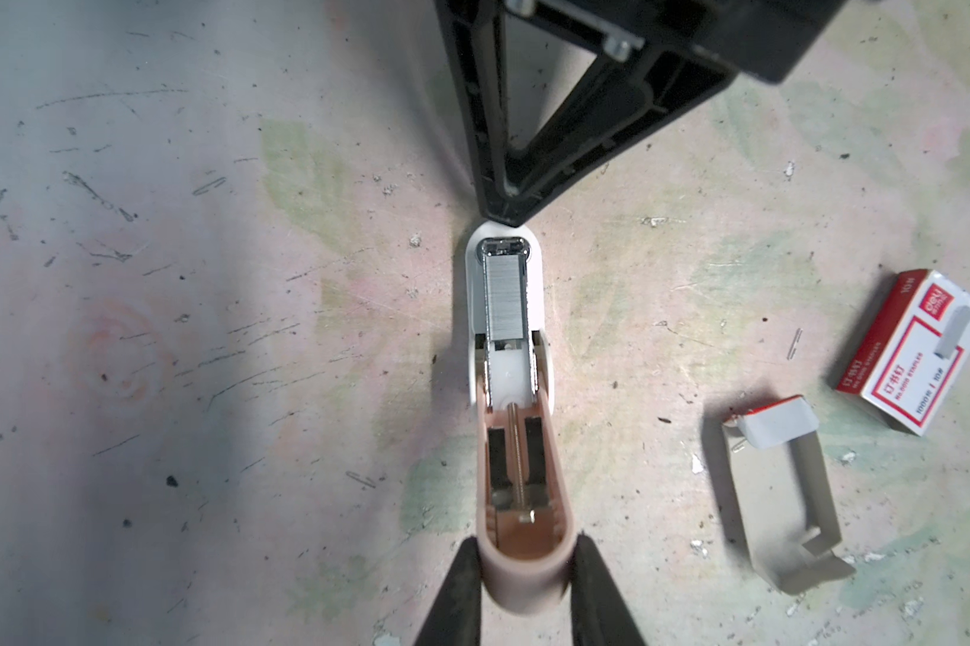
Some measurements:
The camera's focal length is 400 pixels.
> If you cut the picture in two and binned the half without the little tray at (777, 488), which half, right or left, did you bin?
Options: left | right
left
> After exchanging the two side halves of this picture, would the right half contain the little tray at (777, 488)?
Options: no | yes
no
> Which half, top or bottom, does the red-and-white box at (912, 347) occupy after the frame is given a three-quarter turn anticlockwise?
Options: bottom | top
bottom
